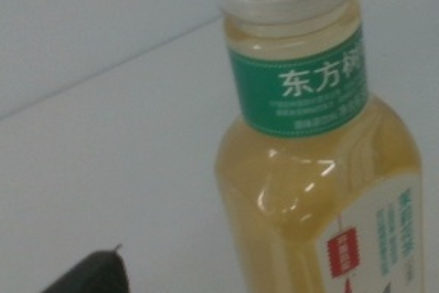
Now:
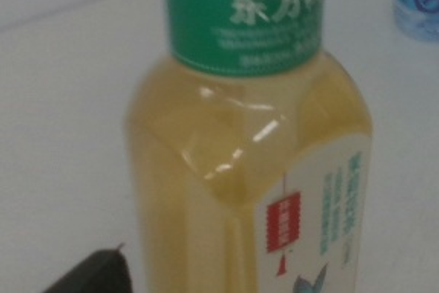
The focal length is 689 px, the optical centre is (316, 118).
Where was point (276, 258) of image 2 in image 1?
[341, 282]
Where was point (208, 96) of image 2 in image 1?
[272, 154]
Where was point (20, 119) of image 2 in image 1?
[145, 138]
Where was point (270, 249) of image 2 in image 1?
[334, 275]
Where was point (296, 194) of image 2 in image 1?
[352, 229]
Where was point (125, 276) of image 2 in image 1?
on the gripper
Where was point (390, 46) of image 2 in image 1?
out of view
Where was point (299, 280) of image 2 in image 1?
out of view
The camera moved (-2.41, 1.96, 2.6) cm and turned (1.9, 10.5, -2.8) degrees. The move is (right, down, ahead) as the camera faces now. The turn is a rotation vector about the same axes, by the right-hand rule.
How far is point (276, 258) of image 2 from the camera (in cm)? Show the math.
Same point in image 1: (341, 282)
Lens distortion: small
Corrected for the turn = (341, 282) rotated by (-1.9, -10.5, 2.8) degrees = (205, 306)
Parallax in x = 205 - 276 = -71 px
Pixels from centre = 205 - 316 = -111 px
Depth = (focal length * move right - pixels from centre * move ahead) / parallax = (689 * (-2.41) - (-111) * 2.6) / (-71) = (-1660.49 - (-288.6)) / (-71) = -1371.89 / (-71) = 19.3 cm
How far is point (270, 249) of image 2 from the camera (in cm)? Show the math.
Same point in image 1: (334, 275)
Lens distortion: small
Corrected for the turn = (334, 275) rotated by (-1.9, -10.5, 2.8) degrees = (198, 299)
Parallax in x = 198 - 270 = -72 px
Pixels from centre = 198 - 316 = -118 px
Depth = (focal length * move right - pixels from centre * move ahead) / parallax = (689 * (-2.41) - (-118) * 2.6) / (-72) = (-1660.49 - (-306.8)) / (-72) = -1353.69 / (-72) = 18.8 cm
